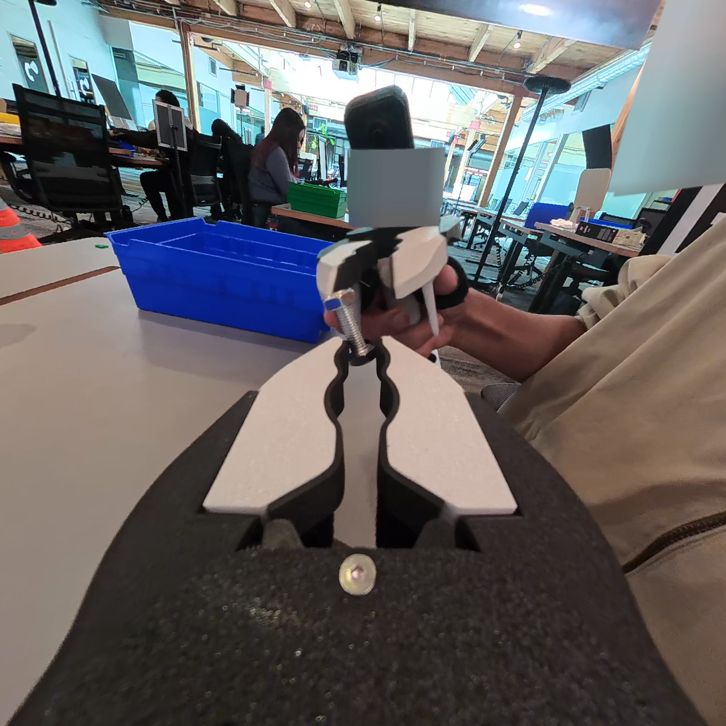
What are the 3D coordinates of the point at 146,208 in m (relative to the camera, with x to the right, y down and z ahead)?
(-2.829, -2.027, 3.988)

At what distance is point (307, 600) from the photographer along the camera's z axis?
0.046 metres

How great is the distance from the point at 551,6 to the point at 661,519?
182.19 inches

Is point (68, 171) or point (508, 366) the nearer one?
point (508, 366)

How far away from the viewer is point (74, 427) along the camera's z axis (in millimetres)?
254

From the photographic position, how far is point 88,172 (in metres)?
2.153

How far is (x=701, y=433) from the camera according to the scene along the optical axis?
21.6 centimetres

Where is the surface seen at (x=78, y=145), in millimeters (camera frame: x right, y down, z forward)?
(-1902, -1453, 2033)

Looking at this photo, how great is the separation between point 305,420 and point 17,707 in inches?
7.57

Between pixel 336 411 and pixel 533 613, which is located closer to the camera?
pixel 533 613

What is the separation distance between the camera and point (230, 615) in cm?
4.5

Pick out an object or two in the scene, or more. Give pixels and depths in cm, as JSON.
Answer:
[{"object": "beige sleeve", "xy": [628, 353], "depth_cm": 28.5}, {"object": "grey table", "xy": [118, 393], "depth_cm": 29.4}, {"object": "blue bin", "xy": [220, 271], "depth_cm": 38.4}, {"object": "dark nut", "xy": [359, 359], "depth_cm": 13.7}]

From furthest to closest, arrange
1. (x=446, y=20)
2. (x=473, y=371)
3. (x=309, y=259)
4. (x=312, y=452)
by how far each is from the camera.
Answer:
1. (x=446, y=20)
2. (x=473, y=371)
3. (x=309, y=259)
4. (x=312, y=452)

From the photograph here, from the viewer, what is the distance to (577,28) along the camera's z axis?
296.7 cm

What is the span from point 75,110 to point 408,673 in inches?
121.80

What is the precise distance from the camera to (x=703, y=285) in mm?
252

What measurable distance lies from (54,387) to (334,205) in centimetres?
159.9

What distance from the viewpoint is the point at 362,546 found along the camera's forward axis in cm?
21.0
